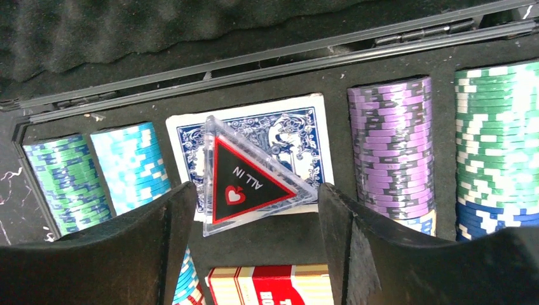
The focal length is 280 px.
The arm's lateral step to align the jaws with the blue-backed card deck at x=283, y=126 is 0.6 inches right.
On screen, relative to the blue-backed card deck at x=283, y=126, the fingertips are lower.
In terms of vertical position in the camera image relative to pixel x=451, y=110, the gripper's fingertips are further down.
